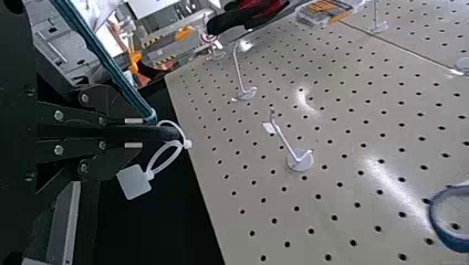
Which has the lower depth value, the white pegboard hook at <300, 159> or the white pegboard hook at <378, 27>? white pegboard hook at <300, 159>
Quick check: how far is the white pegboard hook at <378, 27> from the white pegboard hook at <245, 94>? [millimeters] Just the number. 290
